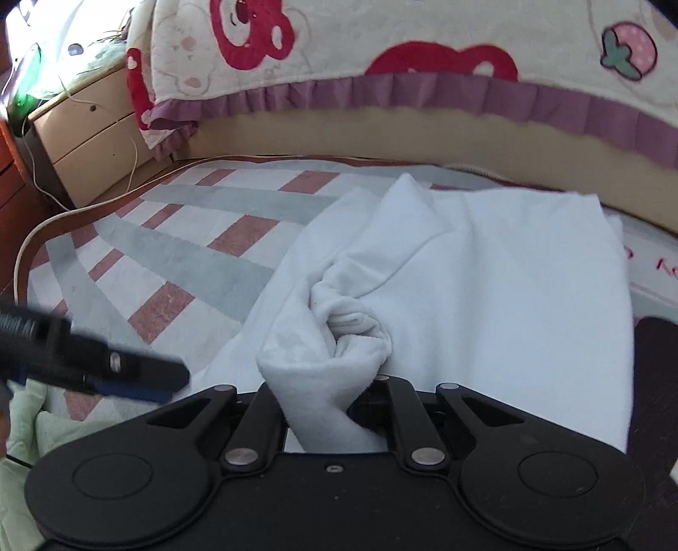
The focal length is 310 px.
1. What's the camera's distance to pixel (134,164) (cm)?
About 67.4 centimetres.
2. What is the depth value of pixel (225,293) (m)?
About 0.284 metres.
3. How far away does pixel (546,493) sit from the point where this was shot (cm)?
About 3.9 centimetres.
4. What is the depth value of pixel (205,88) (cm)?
About 47.8 centimetres.
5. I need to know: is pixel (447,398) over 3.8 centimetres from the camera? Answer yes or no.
Yes.
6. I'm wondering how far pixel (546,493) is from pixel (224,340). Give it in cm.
About 23.8 centimetres.
